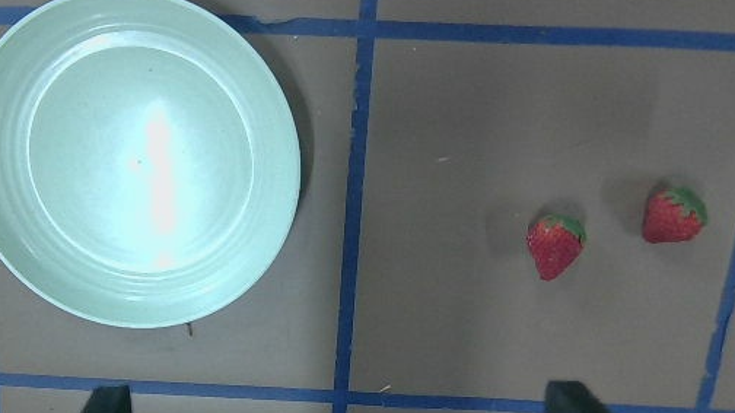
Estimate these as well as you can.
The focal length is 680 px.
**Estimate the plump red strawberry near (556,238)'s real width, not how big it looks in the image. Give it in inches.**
The estimated width of the plump red strawberry near (556,238) is 1.3 in.

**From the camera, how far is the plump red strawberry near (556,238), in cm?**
From where the picture was taken, the plump red strawberry near (556,238) is about 39.4 cm away.

